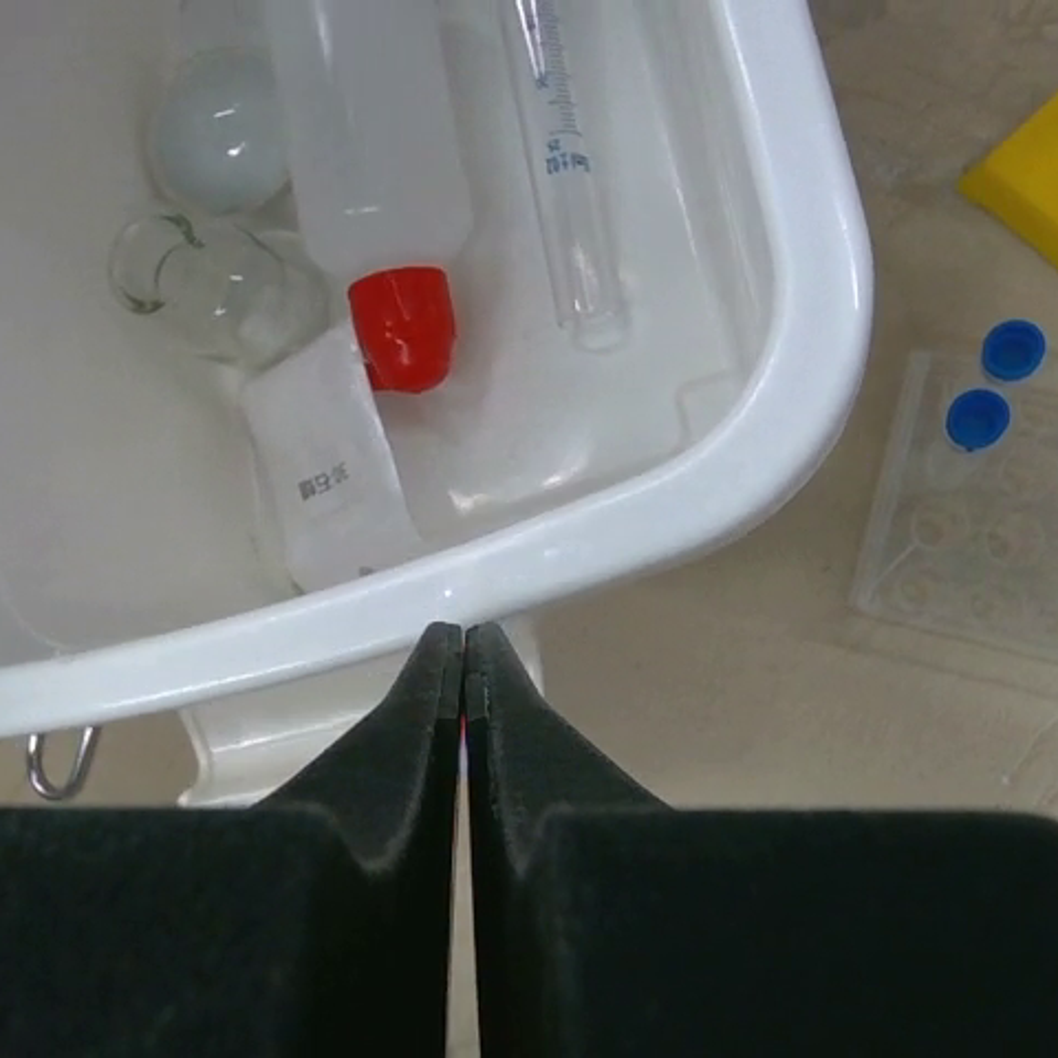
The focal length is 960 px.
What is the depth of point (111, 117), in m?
0.338
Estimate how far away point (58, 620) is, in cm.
25.4
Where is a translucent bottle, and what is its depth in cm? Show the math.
Position in the image: (355, 49)
Opposite edges: (295, 204), (464, 174)
Size in the image = sqrt((464 - 295)^2 + (204 - 174)^2) = 172 px
Actual size: about 5.9 cm
Depth = focal length * actual size / size in the image = 960 * 5.9 / 172 = 32.9 cm
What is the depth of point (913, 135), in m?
0.301
